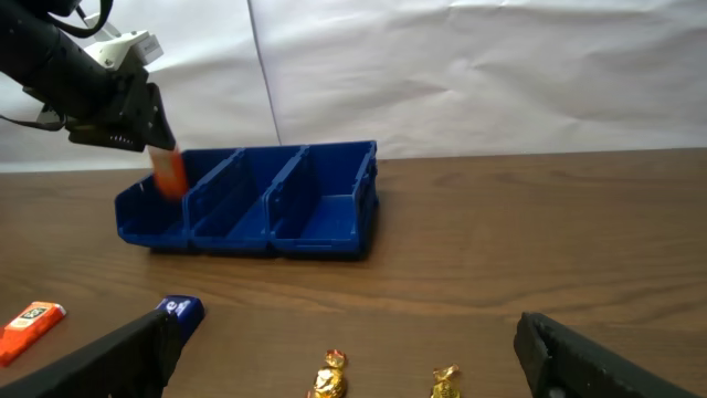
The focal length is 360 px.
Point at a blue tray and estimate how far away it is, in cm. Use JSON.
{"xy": [278, 199], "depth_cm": 39.9}
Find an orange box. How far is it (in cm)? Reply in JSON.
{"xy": [42, 314], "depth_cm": 35.9}
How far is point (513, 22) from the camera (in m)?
0.474
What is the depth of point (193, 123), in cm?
64.9
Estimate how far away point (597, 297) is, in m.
0.308
